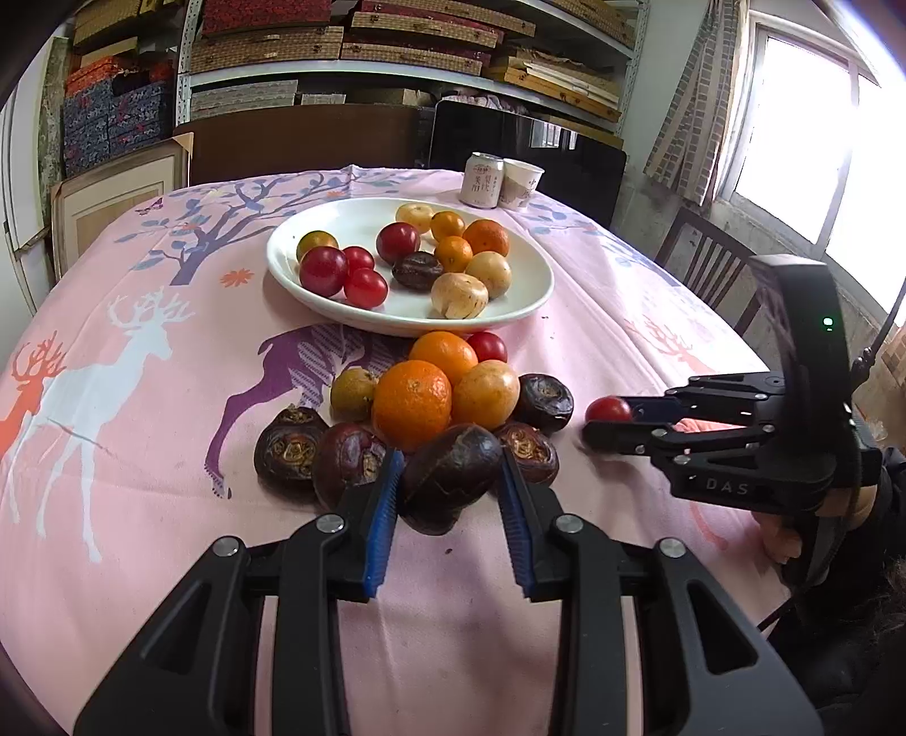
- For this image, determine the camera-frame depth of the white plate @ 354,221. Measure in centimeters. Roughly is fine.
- About 35 centimeters
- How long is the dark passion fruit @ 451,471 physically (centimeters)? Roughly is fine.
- About 4 centimeters
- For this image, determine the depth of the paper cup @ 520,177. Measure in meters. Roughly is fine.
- About 0.51 meters
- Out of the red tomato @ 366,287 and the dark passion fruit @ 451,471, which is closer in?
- The dark passion fruit
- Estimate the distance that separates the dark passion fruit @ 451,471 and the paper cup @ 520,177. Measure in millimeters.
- About 552 millimeters
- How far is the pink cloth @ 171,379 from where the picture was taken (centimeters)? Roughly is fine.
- About 18 centimeters
